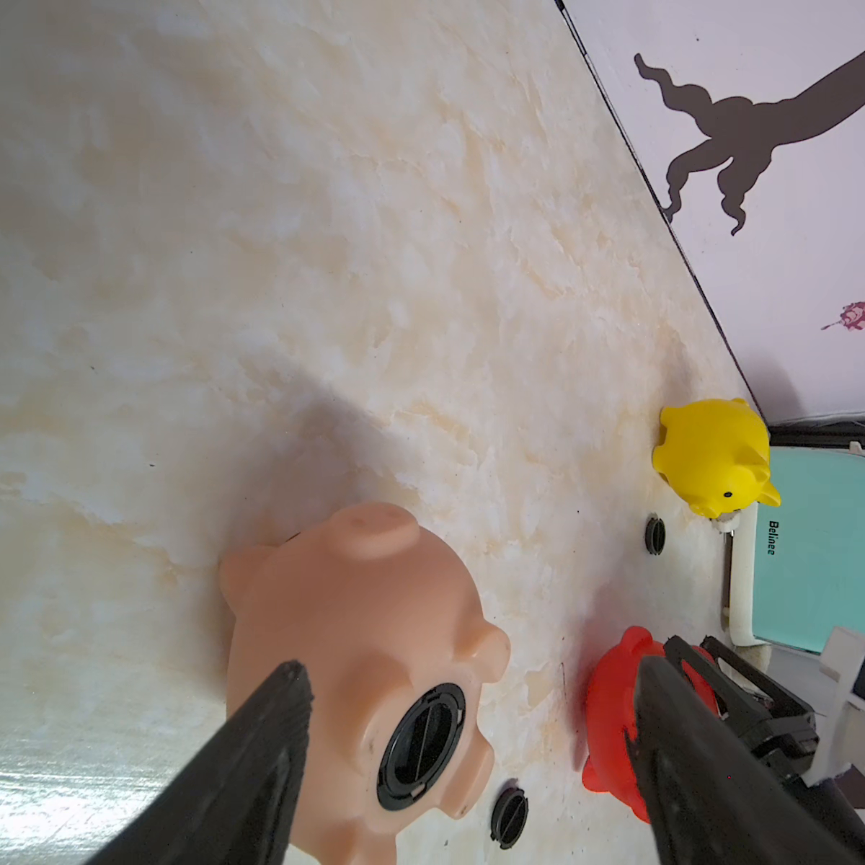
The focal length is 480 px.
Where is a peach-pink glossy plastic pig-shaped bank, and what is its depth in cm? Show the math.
Location: (362, 602)
Edges: (301, 533), (432, 807)
Apparent size = √((432 − 301)² + (807 − 533)²) = 304 px
Actual size ≈ 11.2 cm
Depth = focal length × actual size / apparent size = 480 × 11.2 / 304 = 17.7 cm
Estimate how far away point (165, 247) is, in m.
0.205
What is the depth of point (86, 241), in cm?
18.6
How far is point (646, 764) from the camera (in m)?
0.090
